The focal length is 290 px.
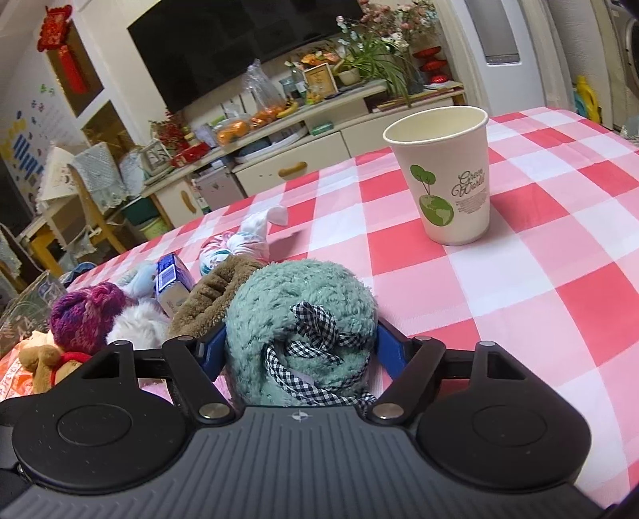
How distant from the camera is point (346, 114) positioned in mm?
1209

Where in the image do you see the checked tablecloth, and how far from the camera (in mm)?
(519,279), 141 mm

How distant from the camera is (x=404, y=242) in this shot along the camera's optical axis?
218 millimetres

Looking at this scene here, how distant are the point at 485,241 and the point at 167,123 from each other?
1.790 m

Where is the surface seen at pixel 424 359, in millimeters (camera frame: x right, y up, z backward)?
(35, -31, -76)

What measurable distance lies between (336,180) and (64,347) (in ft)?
1.158

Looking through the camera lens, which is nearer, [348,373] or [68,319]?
[348,373]

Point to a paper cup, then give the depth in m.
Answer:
[447,175], 0.159 m

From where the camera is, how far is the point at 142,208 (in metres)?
1.642

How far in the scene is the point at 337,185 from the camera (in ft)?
1.175

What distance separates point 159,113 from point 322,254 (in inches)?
68.70

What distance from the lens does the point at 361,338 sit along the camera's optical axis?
0.378 ft

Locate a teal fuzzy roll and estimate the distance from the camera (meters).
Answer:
[296, 303], 0.114 meters

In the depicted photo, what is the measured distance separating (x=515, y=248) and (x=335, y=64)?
1.410 metres

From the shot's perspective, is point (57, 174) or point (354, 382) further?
point (57, 174)

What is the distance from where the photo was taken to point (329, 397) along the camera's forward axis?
9.9 centimetres

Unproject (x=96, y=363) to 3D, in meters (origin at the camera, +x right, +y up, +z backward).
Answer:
(-0.056, -0.030, -0.062)

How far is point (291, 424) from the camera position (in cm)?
5.3

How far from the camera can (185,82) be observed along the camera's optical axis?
135.2 cm

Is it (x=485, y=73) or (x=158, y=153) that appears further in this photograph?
(x=158, y=153)
